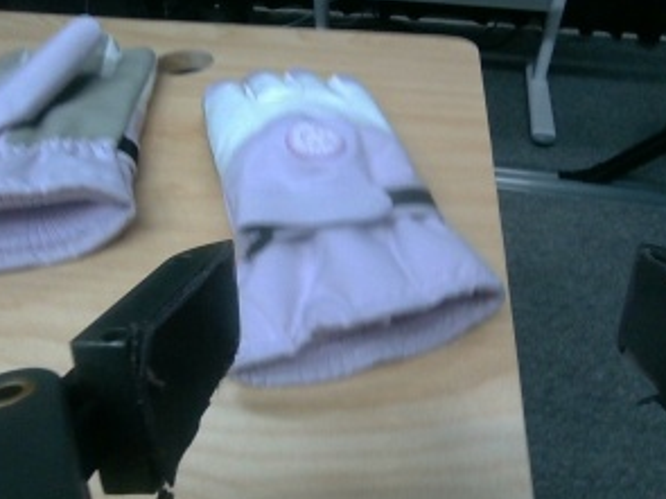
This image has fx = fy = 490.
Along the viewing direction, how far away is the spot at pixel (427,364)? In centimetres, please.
20.6 centimetres
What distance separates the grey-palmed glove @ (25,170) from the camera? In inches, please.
10.0 inches
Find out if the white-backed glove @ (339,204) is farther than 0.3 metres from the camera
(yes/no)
No
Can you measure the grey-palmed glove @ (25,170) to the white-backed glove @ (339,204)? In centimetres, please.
15.8 centimetres
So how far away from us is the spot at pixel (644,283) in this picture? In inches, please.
3.2 inches
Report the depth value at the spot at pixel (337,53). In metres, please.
0.433 metres
